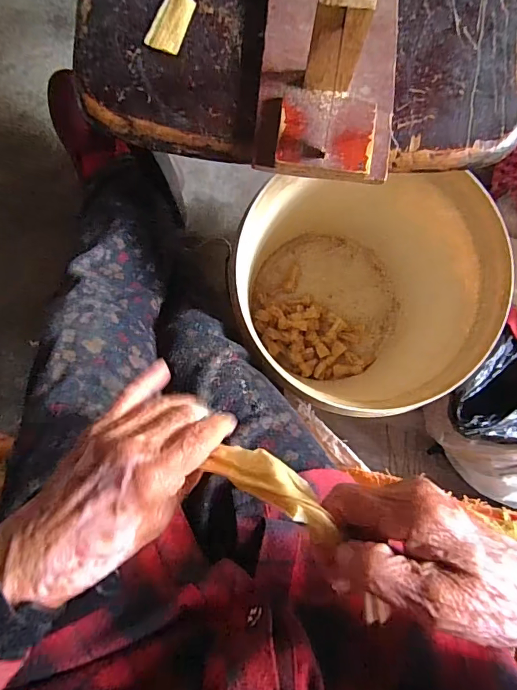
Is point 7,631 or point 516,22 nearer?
point 7,631

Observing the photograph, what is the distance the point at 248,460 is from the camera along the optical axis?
0.834 feet

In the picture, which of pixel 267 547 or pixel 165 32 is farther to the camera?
pixel 165 32

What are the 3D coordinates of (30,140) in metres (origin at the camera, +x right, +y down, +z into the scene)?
(-0.436, -0.393, 0.842)

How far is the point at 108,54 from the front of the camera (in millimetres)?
393

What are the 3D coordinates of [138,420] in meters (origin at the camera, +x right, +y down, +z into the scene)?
(-0.073, 0.046, 0.270)

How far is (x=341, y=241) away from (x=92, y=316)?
1.751 ft

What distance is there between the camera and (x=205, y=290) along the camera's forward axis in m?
0.535

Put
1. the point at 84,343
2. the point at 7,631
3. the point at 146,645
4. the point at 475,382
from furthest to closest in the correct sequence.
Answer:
the point at 475,382, the point at 84,343, the point at 146,645, the point at 7,631

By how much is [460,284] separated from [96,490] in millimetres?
494

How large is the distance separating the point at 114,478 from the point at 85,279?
0.270 m

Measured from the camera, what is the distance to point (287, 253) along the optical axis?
798 millimetres

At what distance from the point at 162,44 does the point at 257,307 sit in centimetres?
44.9

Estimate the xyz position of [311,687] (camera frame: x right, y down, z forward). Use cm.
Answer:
(3.1, 19.8, 26.0)

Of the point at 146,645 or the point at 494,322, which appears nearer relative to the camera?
the point at 146,645

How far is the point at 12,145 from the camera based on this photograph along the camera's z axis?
0.830 m

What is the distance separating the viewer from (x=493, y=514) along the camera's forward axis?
48.2 cm

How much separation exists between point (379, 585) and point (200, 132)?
14.56 inches

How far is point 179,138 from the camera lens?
39.1 centimetres

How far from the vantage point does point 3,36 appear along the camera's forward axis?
852 millimetres

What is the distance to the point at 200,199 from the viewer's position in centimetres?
83.4

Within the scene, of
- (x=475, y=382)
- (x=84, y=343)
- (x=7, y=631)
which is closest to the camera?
(x=7, y=631)

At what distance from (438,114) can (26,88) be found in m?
0.827
